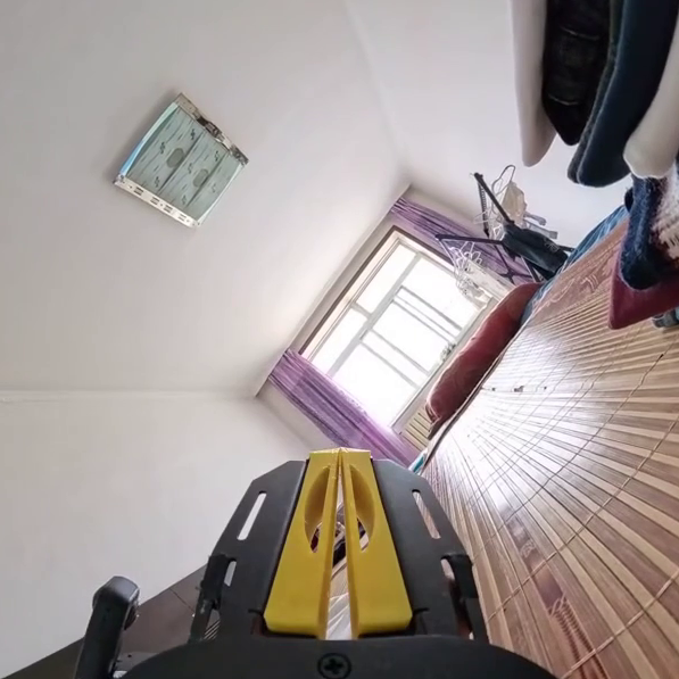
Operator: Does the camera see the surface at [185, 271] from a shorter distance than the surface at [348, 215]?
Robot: Yes.
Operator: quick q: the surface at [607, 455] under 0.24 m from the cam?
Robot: Yes.
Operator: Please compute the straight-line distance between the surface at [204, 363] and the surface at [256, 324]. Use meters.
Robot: 0.76 m.
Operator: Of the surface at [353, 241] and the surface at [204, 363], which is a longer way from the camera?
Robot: The surface at [353, 241].
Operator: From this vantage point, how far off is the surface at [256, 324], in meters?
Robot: 3.77 m.
